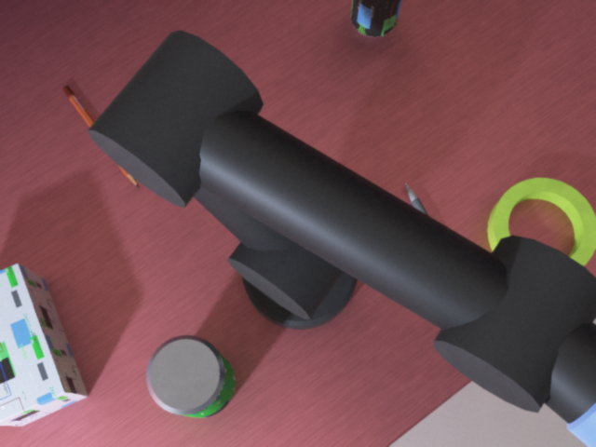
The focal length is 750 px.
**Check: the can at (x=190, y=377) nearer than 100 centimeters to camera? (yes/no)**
yes

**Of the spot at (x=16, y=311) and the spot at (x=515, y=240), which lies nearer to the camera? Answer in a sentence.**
Pretty sure it's the spot at (x=515, y=240).

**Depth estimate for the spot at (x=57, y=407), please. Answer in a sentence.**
I'd estimate 72.0 centimeters.

